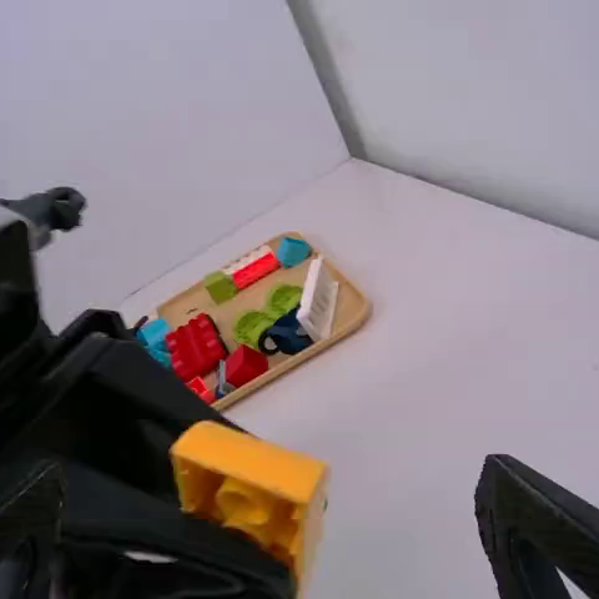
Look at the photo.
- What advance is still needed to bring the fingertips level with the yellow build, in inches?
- 0.4 inches
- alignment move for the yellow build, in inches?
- left by 0.1 inches, down by 0.5 inches
